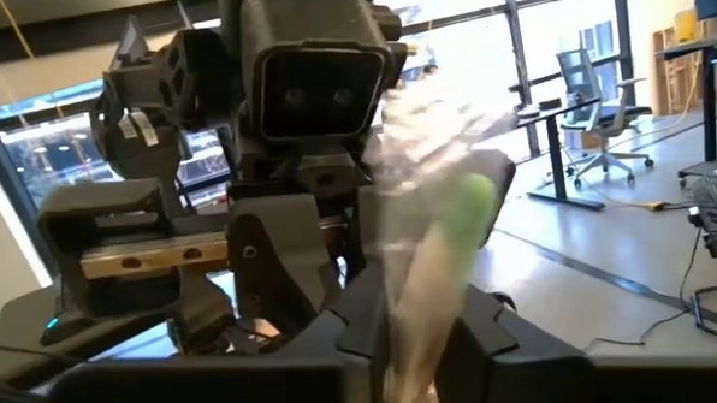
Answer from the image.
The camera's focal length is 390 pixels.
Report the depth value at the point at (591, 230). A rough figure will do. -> 254 centimetres
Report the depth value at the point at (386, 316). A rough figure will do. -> 8 centimetres
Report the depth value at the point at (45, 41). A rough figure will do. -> 288 centimetres
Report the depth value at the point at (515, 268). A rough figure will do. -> 239 centimetres
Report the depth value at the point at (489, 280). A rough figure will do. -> 234 centimetres
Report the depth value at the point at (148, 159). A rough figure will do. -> 45 centimetres
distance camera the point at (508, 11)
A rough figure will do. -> 395 centimetres
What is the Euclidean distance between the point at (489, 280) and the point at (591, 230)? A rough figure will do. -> 84 centimetres
